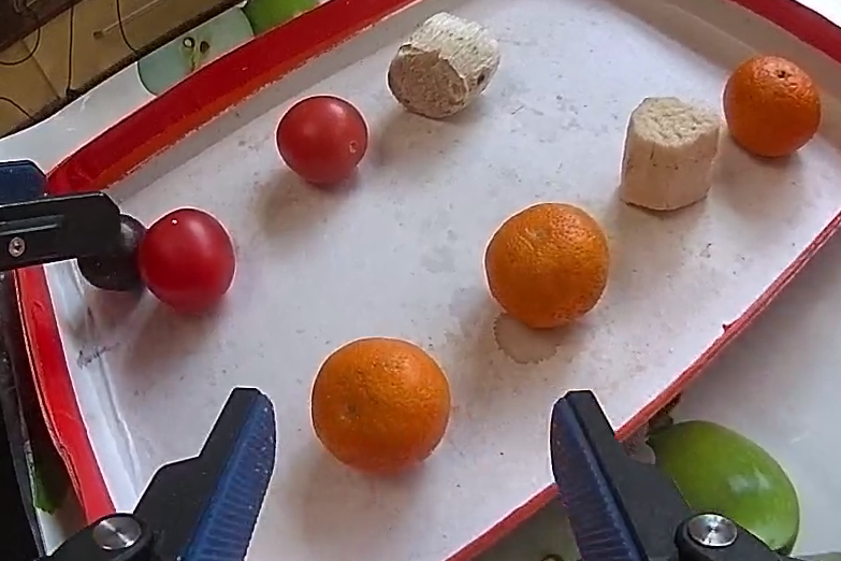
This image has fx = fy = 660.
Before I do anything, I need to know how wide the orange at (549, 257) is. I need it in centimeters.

3.4 centimeters

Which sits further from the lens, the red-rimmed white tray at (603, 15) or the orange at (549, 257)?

the red-rimmed white tray

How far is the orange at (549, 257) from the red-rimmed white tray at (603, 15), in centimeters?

15.7 centimeters

